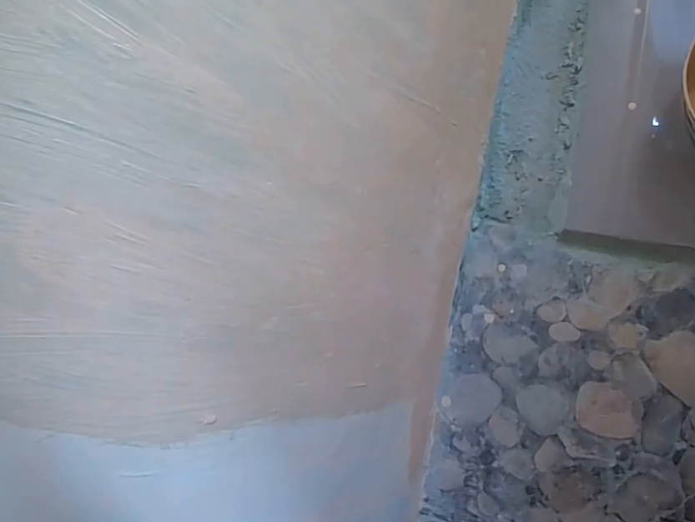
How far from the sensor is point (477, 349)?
61.4cm

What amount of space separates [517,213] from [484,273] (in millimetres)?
84

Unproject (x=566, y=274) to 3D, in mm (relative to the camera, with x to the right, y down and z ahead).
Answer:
(253, 18, 559)

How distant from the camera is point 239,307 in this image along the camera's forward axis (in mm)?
353

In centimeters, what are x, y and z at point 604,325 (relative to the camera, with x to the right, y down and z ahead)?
(28.6, 7.9, 52.8)

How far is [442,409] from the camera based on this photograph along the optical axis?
0.633m

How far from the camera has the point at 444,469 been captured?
24.56 inches

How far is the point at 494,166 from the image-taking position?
2.050ft

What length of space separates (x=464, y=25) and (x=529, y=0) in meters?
0.185

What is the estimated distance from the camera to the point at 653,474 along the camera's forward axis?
481mm

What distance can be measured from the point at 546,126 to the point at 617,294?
0.756 feet

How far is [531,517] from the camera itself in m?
0.557

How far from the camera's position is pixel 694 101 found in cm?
49.4

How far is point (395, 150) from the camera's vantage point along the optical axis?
464 millimetres

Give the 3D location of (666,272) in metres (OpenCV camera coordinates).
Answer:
(0.353, 0.021, 0.495)
